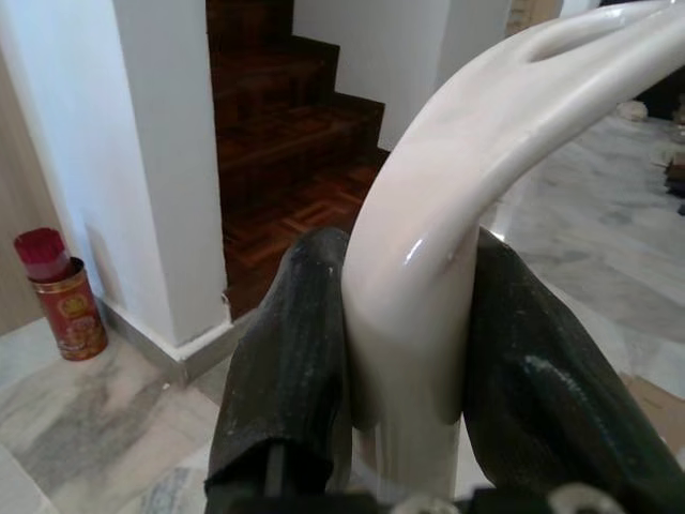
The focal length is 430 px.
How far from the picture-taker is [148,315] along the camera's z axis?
102.1cm

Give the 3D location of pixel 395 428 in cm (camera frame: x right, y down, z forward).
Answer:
(0.9, 3.0, 7.2)

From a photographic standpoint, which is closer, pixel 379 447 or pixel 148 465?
pixel 379 447

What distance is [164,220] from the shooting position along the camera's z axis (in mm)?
821

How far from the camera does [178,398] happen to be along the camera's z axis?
0.99 m

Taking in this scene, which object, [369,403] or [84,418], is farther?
[84,418]

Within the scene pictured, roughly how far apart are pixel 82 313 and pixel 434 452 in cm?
113.2

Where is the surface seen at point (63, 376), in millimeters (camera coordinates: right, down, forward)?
(-665, 299, 1020)

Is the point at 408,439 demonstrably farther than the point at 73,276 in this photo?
No

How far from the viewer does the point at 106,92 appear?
29.08 inches

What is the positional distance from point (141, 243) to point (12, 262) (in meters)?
0.42

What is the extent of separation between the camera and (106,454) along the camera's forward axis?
34.43 inches

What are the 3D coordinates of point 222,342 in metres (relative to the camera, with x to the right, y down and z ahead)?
(-0.302, 0.227, 1.068)

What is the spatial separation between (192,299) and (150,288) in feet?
0.31

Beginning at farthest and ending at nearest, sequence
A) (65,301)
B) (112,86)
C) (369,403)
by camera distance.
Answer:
(65,301) → (112,86) → (369,403)

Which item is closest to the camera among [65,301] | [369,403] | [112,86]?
[369,403]

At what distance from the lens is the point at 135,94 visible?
0.69m

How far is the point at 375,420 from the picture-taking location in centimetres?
7.1

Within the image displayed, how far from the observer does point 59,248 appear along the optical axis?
939 millimetres

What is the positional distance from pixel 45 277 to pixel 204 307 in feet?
1.11

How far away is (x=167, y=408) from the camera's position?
3.161ft

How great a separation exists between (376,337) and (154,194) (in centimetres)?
81.5

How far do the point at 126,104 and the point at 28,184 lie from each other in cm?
48.0
